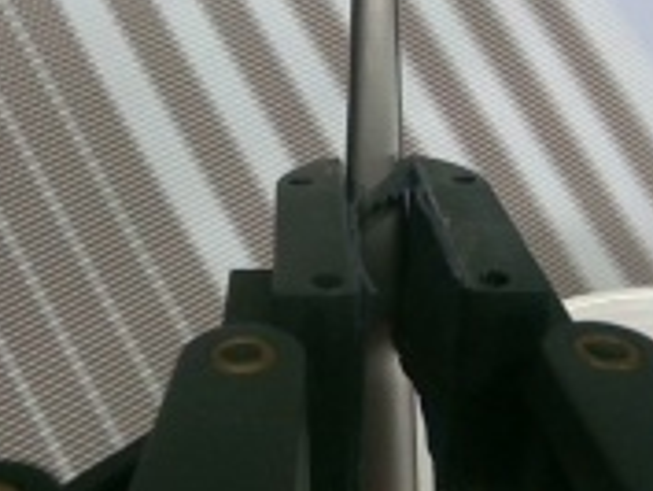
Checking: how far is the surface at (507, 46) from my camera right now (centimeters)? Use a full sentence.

Judging by eye, the surface at (507, 46) is 24 centimetres from the camera.

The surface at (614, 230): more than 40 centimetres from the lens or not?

No.

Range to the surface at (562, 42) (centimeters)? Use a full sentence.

The distance from the camera to the surface at (562, 42) comes out to 24 centimetres.

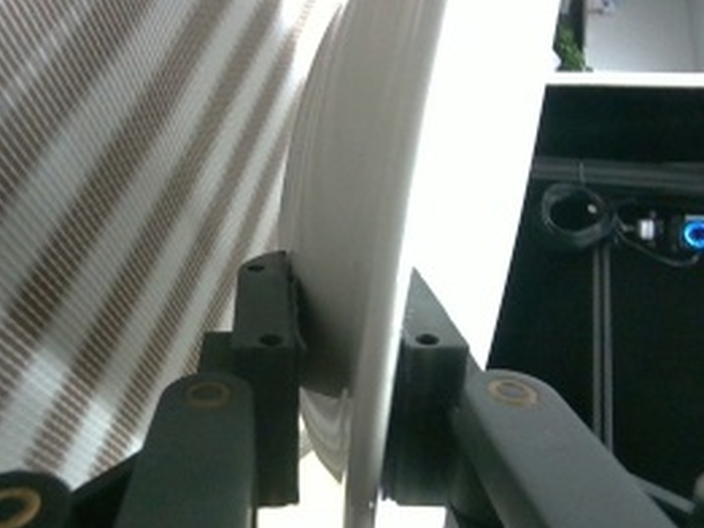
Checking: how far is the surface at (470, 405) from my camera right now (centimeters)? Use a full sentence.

Judging by eye, the surface at (470, 405) is 7 centimetres from the camera.

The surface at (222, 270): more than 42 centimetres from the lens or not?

No.

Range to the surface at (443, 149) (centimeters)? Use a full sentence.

The distance from the camera to the surface at (443, 149) comes out to 20 centimetres.

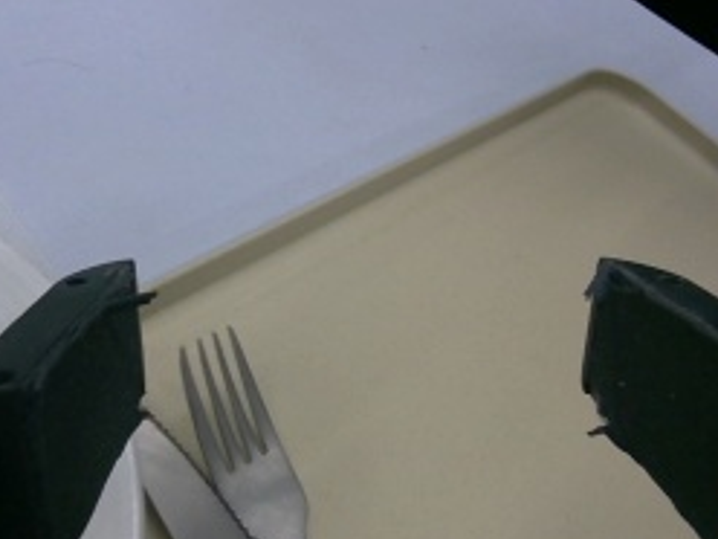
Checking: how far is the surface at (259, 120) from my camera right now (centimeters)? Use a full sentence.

Judging by eye, the surface at (259, 120) is 29 centimetres from the camera.

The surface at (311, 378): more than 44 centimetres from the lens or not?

No.

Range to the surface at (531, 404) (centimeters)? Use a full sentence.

The distance from the camera to the surface at (531, 404) comes out to 24 centimetres.

